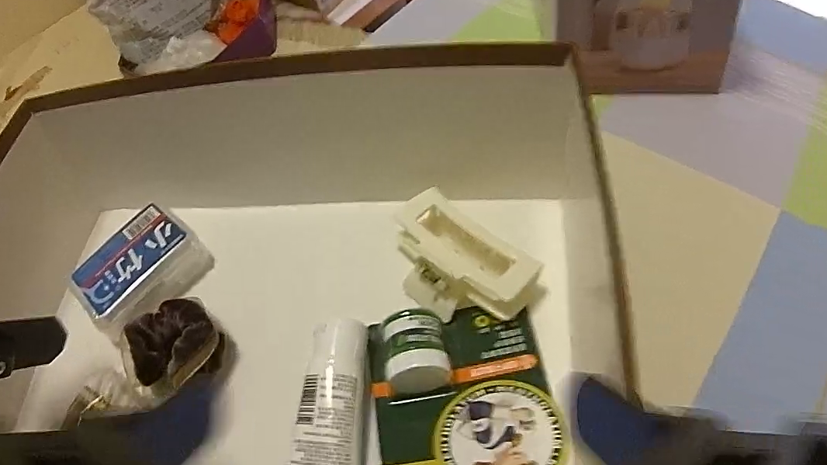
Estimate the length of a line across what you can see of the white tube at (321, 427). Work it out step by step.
Real span ≈ 3.2 cm
Endpoints: (295, 425), (361, 431)
Span in pixels = √((361 - 295)² + (431 - 425)²) = 66 px
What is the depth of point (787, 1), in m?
0.442
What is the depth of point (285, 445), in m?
0.283
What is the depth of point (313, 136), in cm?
32.7
